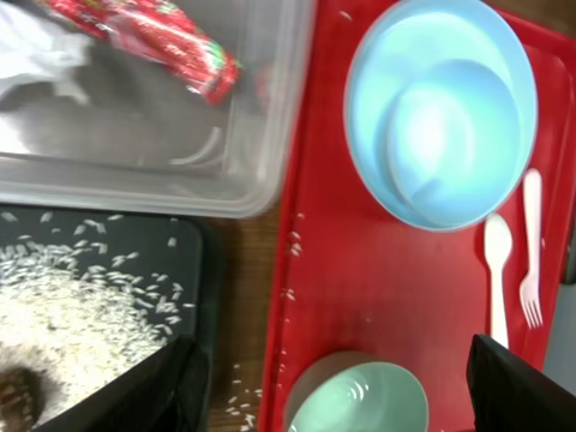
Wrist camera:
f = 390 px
### Say the move that gets the fingers lined up with the napkin seen at x=3, y=60. Answer in a sentence.
For the TCP to aim directly at the napkin seen at x=3, y=60, the required in-plane correction is 0.164 meters to the left and 0.058 meters up.

### How far forward, along the gripper's axis, is the napkin seen at x=3, y=60 from the tips of the jaws? Answer in a sentence.
The axial distance from the jaws to the napkin seen at x=3, y=60 is 0.133 meters.

